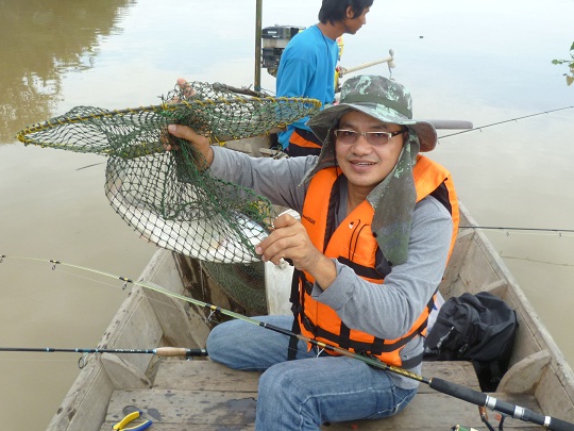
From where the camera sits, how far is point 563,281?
5.23m

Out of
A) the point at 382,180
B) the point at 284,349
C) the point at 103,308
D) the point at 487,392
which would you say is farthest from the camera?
the point at 103,308

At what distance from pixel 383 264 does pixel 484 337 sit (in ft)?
4.71

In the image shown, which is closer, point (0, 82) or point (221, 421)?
point (221, 421)

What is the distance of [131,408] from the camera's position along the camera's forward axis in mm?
2775

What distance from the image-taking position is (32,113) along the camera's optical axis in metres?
8.61

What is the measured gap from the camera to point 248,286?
3.63m

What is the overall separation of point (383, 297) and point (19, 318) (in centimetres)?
384

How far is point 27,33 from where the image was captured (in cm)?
1314

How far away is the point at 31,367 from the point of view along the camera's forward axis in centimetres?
409

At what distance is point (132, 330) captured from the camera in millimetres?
3164

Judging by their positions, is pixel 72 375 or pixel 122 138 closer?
pixel 122 138

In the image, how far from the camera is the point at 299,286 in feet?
8.09

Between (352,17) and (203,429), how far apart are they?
3212mm

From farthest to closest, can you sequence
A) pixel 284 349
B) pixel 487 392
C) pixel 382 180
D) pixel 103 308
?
pixel 103 308 → pixel 487 392 → pixel 284 349 → pixel 382 180

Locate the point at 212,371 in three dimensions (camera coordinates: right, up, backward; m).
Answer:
(-0.42, -0.87, -2.98)

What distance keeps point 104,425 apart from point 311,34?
3.19 m

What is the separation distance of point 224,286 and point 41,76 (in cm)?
862

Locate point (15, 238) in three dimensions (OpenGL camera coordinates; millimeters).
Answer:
(-2851, -240, -5588)

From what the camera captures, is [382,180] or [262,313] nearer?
[382,180]

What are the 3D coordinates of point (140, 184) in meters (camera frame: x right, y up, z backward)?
(-0.71, 0.15, -2.57)

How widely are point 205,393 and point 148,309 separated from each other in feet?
2.59

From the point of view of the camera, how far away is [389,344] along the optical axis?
2.18 meters
